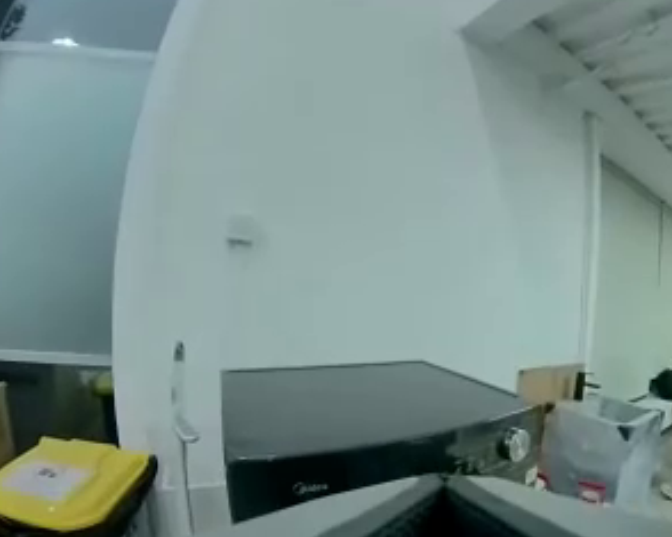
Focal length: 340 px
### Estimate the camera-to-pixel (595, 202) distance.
1.78 meters.

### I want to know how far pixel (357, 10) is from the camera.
1.29 meters.

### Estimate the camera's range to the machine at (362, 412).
0.58 meters.

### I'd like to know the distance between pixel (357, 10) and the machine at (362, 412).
1.51 meters.

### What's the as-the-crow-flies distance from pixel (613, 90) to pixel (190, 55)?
2.55 meters.

